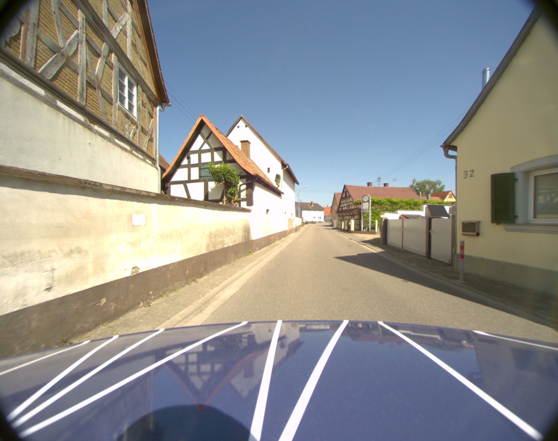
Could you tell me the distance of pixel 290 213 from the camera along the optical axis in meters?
20.0

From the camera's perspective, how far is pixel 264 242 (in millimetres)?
10127

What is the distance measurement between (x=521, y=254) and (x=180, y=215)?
7.59 m

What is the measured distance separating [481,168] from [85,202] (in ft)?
26.9

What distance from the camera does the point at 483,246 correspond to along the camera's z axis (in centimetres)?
510

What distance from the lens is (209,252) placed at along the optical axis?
5324 millimetres

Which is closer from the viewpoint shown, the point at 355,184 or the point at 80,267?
the point at 80,267

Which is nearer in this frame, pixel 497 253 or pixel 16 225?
pixel 16 225

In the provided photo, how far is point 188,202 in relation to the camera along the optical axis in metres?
9.26

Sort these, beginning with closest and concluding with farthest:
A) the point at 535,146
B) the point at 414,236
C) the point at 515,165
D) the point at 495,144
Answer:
the point at 535,146, the point at 515,165, the point at 495,144, the point at 414,236

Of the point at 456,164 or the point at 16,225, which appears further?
the point at 456,164

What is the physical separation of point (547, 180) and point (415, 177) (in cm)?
8541

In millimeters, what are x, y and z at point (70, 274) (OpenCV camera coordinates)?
(-2463, 600, 2297)

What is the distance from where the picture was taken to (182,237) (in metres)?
4.30

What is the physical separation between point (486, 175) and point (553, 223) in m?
1.67

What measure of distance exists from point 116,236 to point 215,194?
6.27 m

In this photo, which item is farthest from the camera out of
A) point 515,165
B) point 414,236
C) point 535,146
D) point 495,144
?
point 414,236

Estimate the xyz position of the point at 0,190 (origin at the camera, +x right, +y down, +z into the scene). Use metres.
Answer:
(-2.53, -0.29, 1.77)

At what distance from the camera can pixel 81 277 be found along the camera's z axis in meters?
2.44

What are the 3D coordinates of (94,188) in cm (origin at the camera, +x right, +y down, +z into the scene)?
(-431, -79, 455)

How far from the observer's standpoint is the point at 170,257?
3.89 metres

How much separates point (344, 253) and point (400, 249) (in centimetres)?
351

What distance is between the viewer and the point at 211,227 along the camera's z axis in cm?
553
